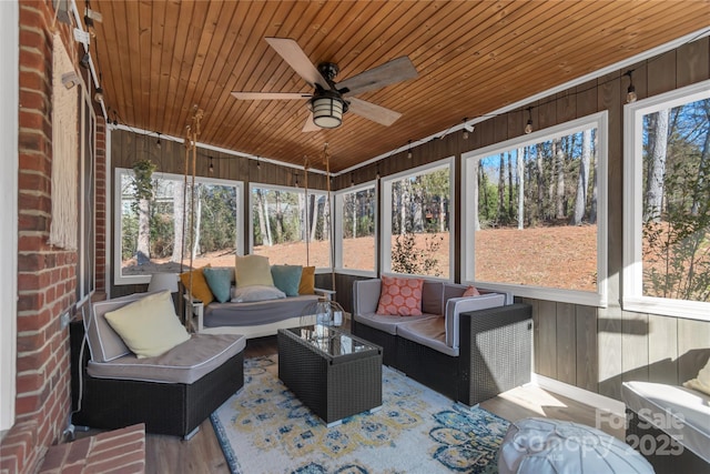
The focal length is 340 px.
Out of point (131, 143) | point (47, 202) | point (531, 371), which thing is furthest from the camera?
point (131, 143)

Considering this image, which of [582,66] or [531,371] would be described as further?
[531,371]

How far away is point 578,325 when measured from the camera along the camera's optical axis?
2.90 metres

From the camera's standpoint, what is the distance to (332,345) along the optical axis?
2797 mm

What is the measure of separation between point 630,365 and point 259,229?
494 centimetres

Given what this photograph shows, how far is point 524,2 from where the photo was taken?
78.9 inches

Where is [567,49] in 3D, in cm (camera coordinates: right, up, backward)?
(154, 136, -246)

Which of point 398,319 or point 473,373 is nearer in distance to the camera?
point 473,373

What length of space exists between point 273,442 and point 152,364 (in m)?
0.96

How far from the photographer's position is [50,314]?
1710 mm

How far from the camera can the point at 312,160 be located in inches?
224

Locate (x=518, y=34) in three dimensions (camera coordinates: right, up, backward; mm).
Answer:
(1106, 1365, -2303)

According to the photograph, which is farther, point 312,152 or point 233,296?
point 312,152

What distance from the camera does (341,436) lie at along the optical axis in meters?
2.29

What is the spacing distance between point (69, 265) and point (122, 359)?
0.72 m

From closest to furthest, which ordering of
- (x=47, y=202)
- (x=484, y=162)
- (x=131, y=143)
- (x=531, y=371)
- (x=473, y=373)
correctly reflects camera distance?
(x=47, y=202), (x=473, y=373), (x=531, y=371), (x=484, y=162), (x=131, y=143)

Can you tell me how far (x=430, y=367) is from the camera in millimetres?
3006

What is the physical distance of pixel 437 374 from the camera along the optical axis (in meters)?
2.95

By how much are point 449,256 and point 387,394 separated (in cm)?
188

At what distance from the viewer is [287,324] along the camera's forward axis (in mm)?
4496

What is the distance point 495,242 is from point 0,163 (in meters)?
3.82

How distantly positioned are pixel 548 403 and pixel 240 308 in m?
3.32

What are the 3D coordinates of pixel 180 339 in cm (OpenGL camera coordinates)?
(-138, -81, -269)
